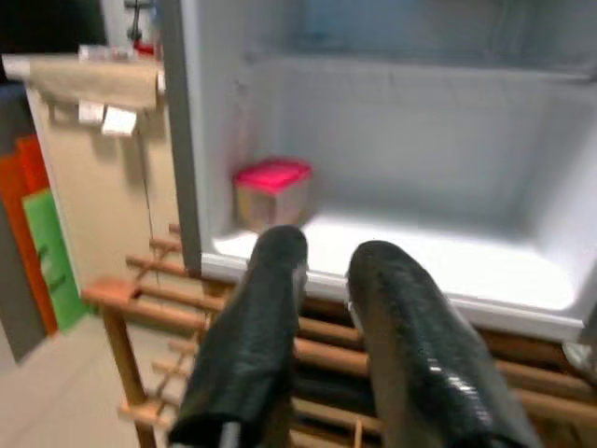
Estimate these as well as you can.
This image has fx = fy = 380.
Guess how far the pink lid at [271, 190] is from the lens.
Approx. 14.5 inches
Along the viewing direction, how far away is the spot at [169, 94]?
Approx. 12.6 inches
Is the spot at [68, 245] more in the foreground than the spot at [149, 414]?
No
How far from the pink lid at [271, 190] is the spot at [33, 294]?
Approx. 37.9 inches
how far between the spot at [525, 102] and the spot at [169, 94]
Approx. 14.2 inches
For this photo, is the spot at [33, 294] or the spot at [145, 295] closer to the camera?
The spot at [145, 295]
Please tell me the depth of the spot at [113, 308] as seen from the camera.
Approx. 14.4 inches
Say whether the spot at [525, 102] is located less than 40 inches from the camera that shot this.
Yes
